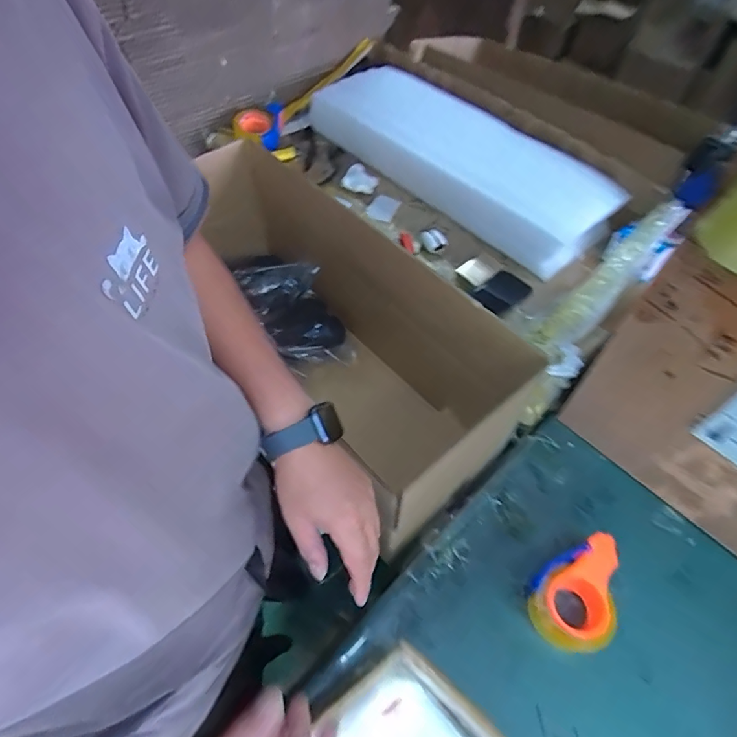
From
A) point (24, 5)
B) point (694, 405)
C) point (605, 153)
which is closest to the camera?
point (24, 5)

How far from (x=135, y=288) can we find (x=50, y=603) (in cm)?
15.9

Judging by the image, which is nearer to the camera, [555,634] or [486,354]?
[555,634]

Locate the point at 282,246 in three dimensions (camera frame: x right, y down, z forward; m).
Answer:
(-0.204, -0.289, 1.111)

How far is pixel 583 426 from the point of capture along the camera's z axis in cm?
81.8

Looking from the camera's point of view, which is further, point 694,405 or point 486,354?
point 486,354

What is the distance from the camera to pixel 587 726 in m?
0.63

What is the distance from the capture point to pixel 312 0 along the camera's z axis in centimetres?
120.8

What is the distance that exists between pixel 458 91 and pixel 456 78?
37 mm

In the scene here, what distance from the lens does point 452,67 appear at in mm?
1226

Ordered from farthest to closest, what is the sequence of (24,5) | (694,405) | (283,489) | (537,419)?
1. (537,419)
2. (694,405)
3. (283,489)
4. (24,5)

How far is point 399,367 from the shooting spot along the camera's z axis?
103.7 cm

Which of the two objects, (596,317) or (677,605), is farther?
(596,317)

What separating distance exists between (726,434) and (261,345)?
62.8 cm

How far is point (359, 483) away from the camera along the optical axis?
0.44 m

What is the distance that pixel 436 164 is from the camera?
1.04 metres

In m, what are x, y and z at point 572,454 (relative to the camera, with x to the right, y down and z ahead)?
(0.361, 0.153, 0.831)

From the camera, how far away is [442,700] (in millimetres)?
580

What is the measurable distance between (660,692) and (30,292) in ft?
2.81

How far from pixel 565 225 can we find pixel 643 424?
0.47m

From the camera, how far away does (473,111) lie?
3.612ft

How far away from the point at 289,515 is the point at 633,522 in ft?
2.01

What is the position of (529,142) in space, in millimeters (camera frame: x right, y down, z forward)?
(347, -487, 1012)
